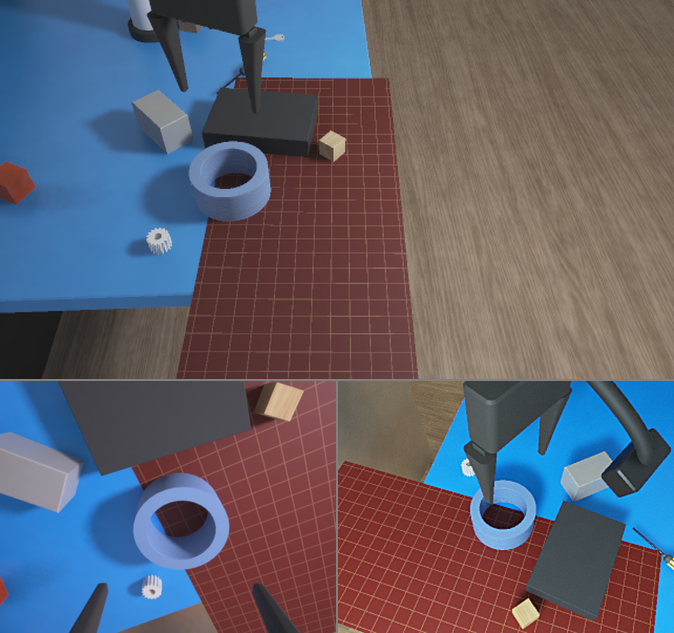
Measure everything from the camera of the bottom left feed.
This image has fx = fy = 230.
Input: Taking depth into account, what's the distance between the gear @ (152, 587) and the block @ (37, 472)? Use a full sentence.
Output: Measured in 3D, the distance from the gear @ (152, 587) to the block @ (37, 472) is 8.1 inches.
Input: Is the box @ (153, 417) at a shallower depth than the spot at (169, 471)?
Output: Yes.
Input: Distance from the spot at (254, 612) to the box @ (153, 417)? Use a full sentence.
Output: Between the box @ (153, 417) and the spot at (254, 612), the distance is 13.4 inches.
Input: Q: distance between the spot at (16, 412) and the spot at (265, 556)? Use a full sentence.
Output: From the spot at (16, 412) to the spot at (265, 556) it is 13.9 inches.
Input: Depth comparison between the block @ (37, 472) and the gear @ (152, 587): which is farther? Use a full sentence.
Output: Of the block @ (37, 472) and the gear @ (152, 587), the one with the larger depth is the gear.
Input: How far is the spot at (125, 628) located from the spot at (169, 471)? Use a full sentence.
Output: Taking depth into account, the spot at (125, 628) and the spot at (169, 471) are 11.2 inches apart.
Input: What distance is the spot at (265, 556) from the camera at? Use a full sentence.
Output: The spot at (265, 556) appears at a camera distance of 12.9 inches.
